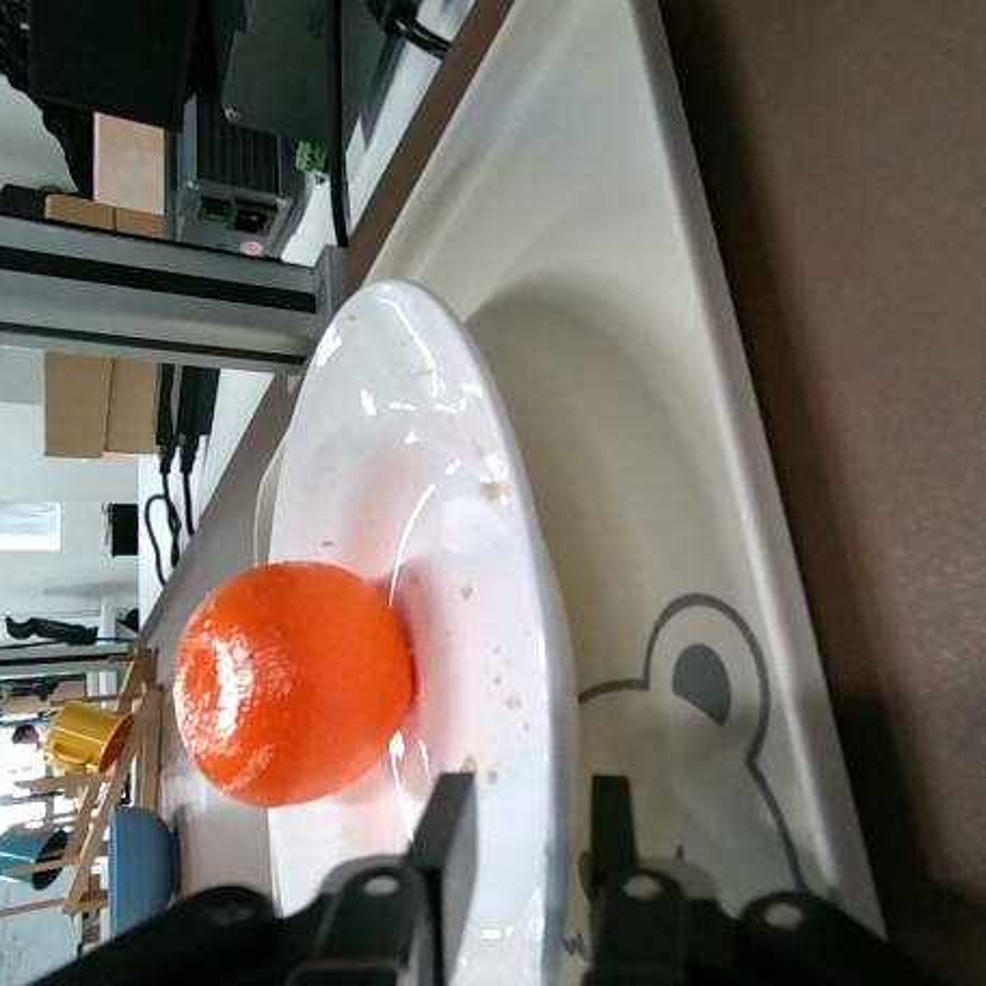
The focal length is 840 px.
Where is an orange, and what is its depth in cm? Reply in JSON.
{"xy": [292, 686], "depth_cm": 23.4}
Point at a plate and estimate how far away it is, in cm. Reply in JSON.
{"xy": [398, 487], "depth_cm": 25.9}
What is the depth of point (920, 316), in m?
0.12
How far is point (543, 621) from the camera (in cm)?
14.7
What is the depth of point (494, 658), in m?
0.22
